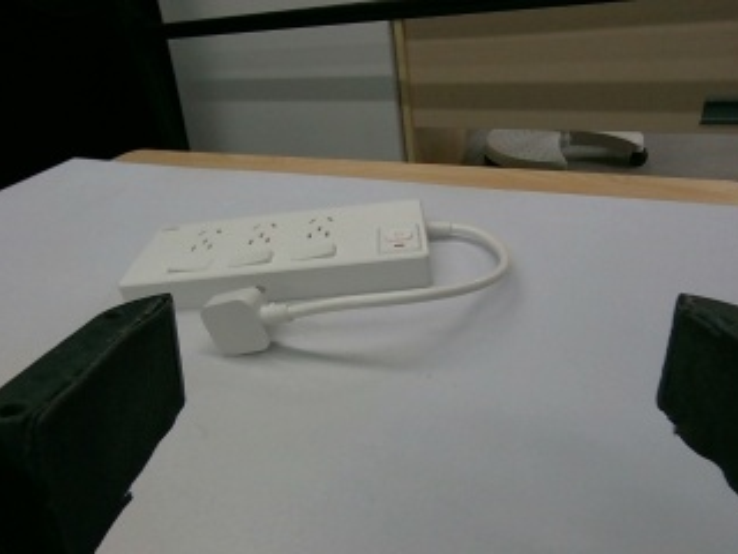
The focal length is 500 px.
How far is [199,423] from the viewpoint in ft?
0.842

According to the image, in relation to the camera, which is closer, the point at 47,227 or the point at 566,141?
the point at 47,227

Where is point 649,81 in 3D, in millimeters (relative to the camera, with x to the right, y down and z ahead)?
(718, -500, 1271)

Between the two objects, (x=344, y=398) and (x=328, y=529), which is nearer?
(x=328, y=529)

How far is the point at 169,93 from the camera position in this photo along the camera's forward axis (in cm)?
163.3

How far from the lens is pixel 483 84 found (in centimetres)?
145.4

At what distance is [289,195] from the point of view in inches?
19.51

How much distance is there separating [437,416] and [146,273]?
0.744 feet

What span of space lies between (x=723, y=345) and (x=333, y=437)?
189 millimetres

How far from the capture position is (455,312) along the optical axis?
307 mm

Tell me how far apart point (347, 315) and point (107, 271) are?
0.735 ft

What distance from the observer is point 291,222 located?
386 millimetres

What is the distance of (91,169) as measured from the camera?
661 mm

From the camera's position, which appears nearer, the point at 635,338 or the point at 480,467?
the point at 480,467

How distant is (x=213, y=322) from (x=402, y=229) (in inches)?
5.53

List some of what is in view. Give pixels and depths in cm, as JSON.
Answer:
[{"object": "power strip", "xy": [282, 257], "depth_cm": 34.1}]

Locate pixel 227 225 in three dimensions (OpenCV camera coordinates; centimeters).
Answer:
(-11.2, -4.1, 39.8)

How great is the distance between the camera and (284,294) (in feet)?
1.112
